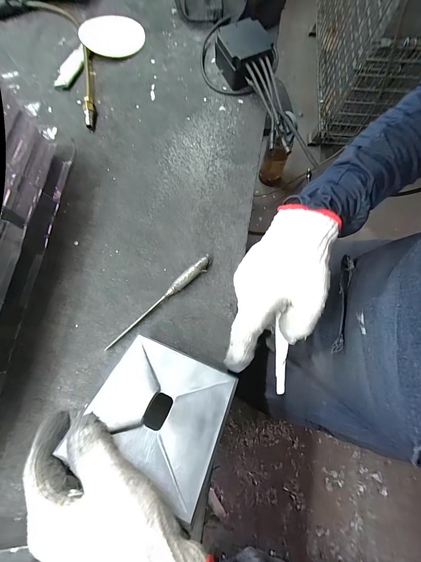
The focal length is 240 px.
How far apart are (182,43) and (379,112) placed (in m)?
1.163

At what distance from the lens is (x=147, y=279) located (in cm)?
34.3

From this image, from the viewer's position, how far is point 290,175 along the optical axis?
1304 mm

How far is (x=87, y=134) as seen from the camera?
41.3cm

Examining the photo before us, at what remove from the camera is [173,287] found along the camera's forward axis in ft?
1.069

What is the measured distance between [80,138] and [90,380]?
38.7cm

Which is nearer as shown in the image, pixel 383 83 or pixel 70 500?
pixel 70 500

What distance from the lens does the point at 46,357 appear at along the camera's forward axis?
12.55 inches

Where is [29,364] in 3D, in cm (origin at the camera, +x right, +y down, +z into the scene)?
(-23.4, 10.8, 31.5)

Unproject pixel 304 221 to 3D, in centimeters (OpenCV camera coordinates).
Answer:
(9.7, -6.1, 25.0)

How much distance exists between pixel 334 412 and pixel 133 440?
31.0 centimetres

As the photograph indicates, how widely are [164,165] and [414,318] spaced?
1.238 ft

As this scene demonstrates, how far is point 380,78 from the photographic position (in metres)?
1.029

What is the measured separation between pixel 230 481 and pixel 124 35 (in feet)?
4.402

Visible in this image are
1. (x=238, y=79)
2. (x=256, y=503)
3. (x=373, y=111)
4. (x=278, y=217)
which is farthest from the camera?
(x=373, y=111)

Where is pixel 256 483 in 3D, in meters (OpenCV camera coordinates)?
(0.178, 0.780, 0.938)

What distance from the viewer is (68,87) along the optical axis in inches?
17.06

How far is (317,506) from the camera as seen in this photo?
3.027 feet

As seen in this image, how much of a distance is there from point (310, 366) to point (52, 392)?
14.32 inches

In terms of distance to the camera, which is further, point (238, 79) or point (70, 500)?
point (238, 79)

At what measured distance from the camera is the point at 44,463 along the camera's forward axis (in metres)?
0.204

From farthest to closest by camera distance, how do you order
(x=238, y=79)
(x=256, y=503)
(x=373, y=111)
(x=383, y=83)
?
(x=373, y=111), (x=383, y=83), (x=256, y=503), (x=238, y=79)

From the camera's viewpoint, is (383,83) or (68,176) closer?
(68,176)
